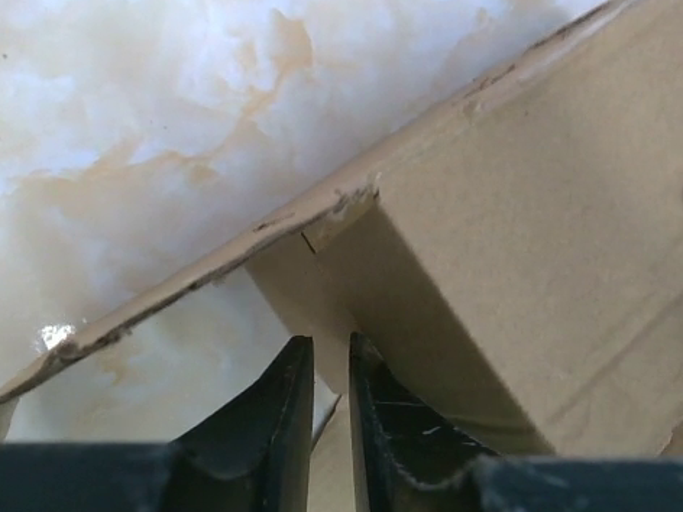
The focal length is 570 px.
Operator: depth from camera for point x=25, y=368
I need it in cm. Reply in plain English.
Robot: The camera is separated from point x=25, y=368 by 15.0 centimetres.
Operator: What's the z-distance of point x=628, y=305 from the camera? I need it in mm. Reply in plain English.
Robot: Point x=628, y=305 sits 91 millimetres from the camera.
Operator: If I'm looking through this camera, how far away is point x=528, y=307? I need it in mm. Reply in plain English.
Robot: From the lens, point x=528, y=307 is about 87 millimetres away.
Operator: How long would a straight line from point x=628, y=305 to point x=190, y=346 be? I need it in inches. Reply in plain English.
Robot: Measured point to point, point x=628, y=305 and point x=190, y=346 are 4.7 inches apart.
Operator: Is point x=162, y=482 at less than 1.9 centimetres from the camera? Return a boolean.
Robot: False
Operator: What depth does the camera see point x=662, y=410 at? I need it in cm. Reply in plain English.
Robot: The z-distance from the camera to point x=662, y=410 is 9.0 centimetres.
